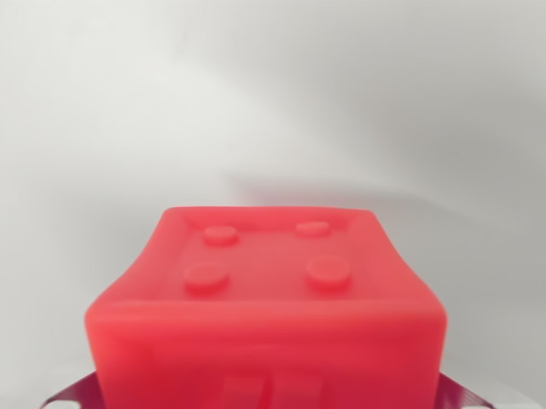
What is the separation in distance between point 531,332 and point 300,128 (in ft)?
0.39

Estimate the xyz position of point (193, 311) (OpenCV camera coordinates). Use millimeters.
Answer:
(-13, 16, 67)

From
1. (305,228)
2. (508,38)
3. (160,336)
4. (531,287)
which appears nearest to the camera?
(160,336)

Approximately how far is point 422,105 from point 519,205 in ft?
0.17

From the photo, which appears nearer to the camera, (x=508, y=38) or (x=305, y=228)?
(x=305, y=228)

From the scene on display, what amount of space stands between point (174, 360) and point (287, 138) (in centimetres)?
9.3

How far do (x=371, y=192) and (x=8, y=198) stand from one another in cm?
12.7

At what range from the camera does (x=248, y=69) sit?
0.460 feet

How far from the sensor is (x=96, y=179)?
0.494 ft

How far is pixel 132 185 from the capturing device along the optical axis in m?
0.15

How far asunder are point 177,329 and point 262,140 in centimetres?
9.1

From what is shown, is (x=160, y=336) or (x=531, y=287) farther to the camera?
(x=531, y=287)

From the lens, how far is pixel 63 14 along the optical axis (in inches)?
5.36

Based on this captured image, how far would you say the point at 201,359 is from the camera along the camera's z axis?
6.8 centimetres

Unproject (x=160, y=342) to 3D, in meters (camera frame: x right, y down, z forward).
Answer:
(-0.018, 0.021, 0.067)

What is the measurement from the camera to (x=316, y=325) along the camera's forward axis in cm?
6.6

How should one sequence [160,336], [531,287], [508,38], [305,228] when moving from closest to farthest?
[160,336] < [305,228] < [508,38] < [531,287]

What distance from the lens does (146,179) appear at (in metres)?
0.15

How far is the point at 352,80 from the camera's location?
5.55 inches

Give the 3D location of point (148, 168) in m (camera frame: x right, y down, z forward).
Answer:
(-0.045, -0.013, 0.149)

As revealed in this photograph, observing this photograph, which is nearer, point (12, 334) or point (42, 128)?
point (42, 128)

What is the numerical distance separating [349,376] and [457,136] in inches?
4.05

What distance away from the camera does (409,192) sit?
0.15m
